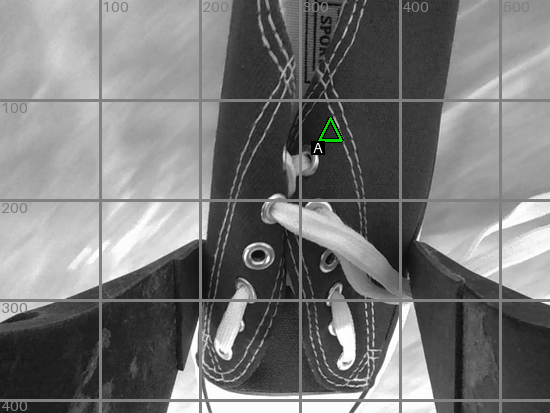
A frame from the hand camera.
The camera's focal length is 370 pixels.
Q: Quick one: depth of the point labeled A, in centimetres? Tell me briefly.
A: About 12.0 cm.
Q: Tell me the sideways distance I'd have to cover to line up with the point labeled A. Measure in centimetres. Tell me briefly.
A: 0.8 cm to the right, roughly.
